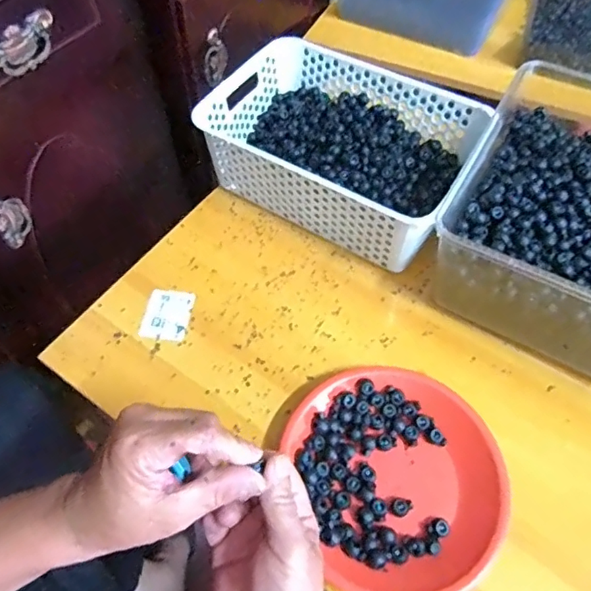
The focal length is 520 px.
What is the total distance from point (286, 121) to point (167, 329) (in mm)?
320

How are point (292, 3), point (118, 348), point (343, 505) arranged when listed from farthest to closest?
1. point (292, 3)
2. point (118, 348)
3. point (343, 505)

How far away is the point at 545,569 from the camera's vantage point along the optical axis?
0.453 m

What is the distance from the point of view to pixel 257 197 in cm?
63.4

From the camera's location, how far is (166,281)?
59.8 centimetres

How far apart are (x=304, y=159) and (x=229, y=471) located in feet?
1.362

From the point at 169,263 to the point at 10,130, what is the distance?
0.228 meters

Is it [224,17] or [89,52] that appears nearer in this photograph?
[89,52]

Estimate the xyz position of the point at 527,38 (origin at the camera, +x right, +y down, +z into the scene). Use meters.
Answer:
(0.362, -0.401, 0.803)

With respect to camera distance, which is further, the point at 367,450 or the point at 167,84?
the point at 167,84

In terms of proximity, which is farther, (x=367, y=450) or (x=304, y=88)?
(x=304, y=88)

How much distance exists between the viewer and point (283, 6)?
80.7 centimetres

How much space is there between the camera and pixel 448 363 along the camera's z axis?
552 mm

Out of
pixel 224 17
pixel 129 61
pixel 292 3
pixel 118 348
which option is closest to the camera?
pixel 118 348

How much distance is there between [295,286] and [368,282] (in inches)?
3.32

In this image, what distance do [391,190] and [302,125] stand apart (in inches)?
6.48

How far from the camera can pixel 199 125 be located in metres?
0.587

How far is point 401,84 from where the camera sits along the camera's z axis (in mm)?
624

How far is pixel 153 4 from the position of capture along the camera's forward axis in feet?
1.964

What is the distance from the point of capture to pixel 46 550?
33.2cm

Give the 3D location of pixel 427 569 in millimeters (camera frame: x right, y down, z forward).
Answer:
(108, 224, 442)

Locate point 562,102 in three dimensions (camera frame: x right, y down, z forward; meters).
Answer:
(0.385, -0.280, 0.751)

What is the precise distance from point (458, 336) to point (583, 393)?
127 mm
